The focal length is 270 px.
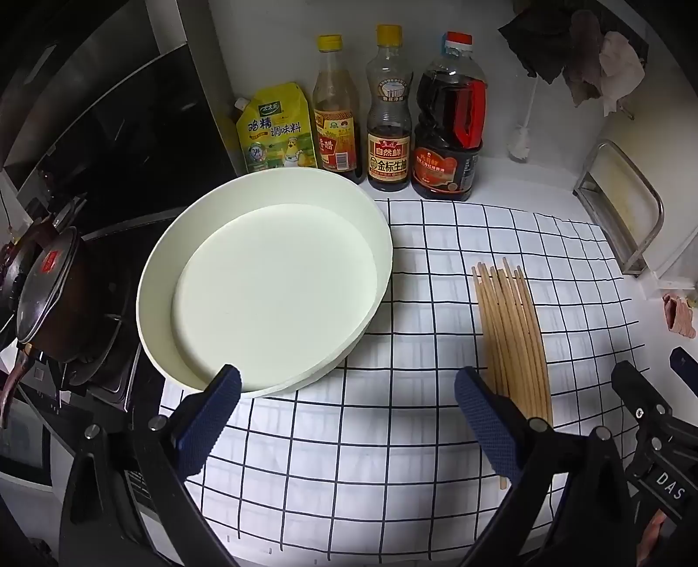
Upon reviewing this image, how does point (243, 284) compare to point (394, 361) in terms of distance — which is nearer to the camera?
point (394, 361)

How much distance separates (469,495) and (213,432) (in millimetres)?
243

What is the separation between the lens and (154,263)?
0.27 m

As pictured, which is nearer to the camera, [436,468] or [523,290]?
[436,468]

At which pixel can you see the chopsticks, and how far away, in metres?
(513, 332), 0.263 metres

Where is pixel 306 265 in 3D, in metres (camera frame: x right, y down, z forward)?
(-0.048, -0.031, 0.304)

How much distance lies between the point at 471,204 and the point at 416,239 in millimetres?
105

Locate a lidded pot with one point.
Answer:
(48, 279)

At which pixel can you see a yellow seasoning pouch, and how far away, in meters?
(275,131), 0.364 meters

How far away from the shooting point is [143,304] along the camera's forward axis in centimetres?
23.6

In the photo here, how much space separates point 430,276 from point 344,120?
232 mm

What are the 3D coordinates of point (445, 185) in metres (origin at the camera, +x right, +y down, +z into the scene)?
(0.139, -0.154, 0.343)

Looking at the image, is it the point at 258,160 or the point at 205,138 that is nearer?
the point at 205,138

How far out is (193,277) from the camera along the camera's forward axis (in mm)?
309

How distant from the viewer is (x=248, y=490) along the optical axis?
19.7 centimetres

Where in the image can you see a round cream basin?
(367, 227)

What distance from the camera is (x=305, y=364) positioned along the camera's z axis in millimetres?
243

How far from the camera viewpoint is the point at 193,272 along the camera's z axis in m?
0.31

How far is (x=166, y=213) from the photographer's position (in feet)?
1.40

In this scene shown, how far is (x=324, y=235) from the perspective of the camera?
0.33 meters

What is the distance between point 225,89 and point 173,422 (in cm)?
44.2
